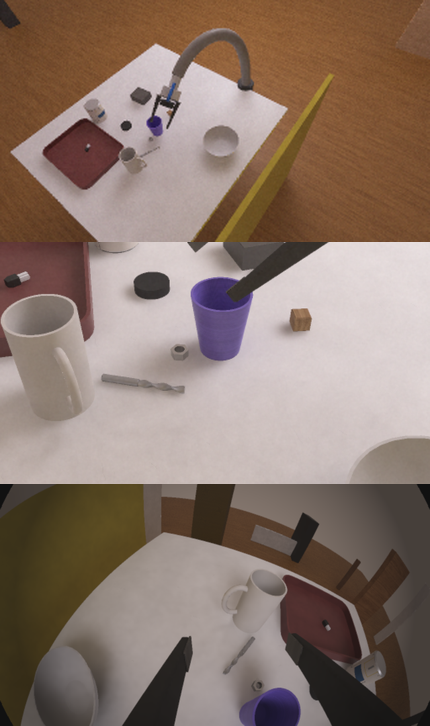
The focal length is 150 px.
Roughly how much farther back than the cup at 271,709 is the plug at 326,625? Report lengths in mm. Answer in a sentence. The plug at 326,625 is farther from the camera than the cup at 271,709 by 154 mm.
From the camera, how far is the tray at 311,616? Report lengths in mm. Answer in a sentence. From the lens, the tray at 311,616 is about 363 mm away.
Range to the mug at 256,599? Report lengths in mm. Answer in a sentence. Looking through the camera, the mug at 256,599 is about 230 mm away.
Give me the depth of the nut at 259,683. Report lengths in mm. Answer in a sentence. The nut at 259,683 is at a depth of 229 mm.
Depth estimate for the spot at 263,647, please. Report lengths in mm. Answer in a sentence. The spot at 263,647 appears at a camera distance of 284 mm.
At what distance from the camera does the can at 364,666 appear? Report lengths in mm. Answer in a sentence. The range from the camera to the can at 364,666 is 196 mm.
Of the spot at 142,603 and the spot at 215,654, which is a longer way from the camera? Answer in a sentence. As for the spot at 142,603 and the spot at 215,654, the farther away is the spot at 142,603.
